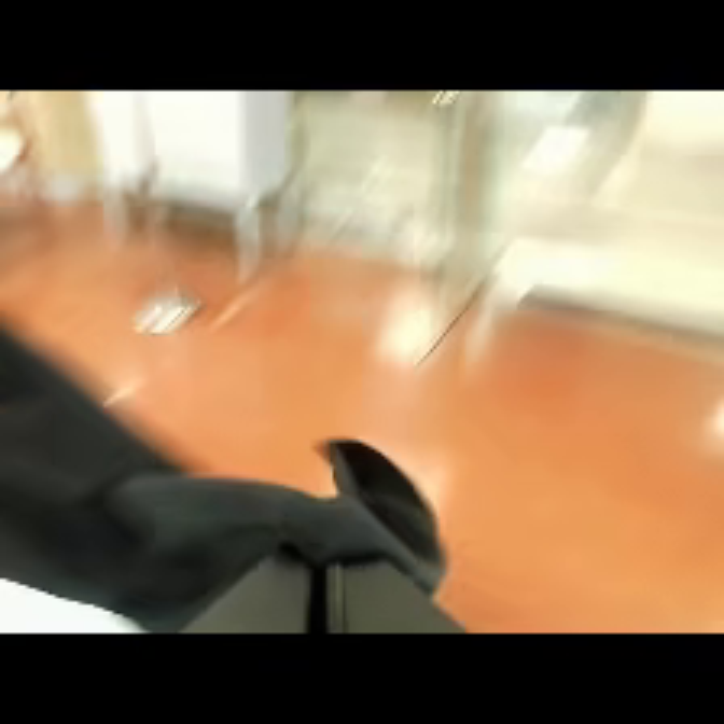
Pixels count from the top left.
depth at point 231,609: 14 centimeters
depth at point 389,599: 15 centimeters
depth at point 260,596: 15 centimeters
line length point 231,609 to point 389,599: 3 centimeters
